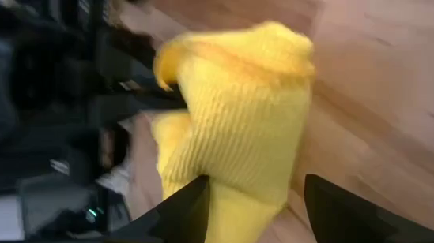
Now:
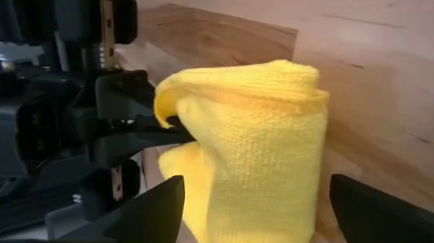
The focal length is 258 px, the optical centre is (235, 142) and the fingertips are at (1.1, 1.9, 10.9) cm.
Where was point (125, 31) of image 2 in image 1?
out of view
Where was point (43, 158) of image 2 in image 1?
[32, 107]
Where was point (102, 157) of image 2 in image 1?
[96, 116]
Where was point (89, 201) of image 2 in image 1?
[78, 163]
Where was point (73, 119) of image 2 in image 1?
[69, 71]
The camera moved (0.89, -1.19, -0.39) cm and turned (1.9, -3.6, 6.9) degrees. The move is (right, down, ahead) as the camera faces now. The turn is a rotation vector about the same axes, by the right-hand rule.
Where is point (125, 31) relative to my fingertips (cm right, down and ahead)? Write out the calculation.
In image 1: out of view, so can't triangulate
Depth ≈ 19.2 cm
Right of the camera ≈ -8.3 cm
Down from the camera ≈ -8.4 cm
Offset = (right, down, depth) − fingertips = (-8.3, -8.4, 19.2) − (1.1, 1.9, 10.9) = (-9.4, -10.3, 8.3) cm
Between the fingers? no
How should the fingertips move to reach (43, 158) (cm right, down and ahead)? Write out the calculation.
In image 1: (32, 107)
Lens distortion: small
Without the rotation = (32, 107) rotated by (-1.9, 3.6, -6.9) degrees = (55, 140)
Parallax in y = 140 − 158 = -18 px
Pixels from centre = 140 − 142 = -2 px
Depth = (focal length × move down − pixels from centre × move ahead) ÷ parallax = (258 × (-1.19) − (-2) × (-0.39)) ÷ (-18) = (-307.02 − 0.78) ÷ (-18) = -307.8 ÷ (-18) = 17.1 cm
Right of the camera ≈ -12.9 cm
Down from the camera ≈ 1.0 cm
Offset = (right, down, depth) − fingertips = (-12.9, 1.0, 17.1) − (1.1, 1.9, 10.9) = (-14.0, -0.9, 6.2) cm
Between the fingers? no
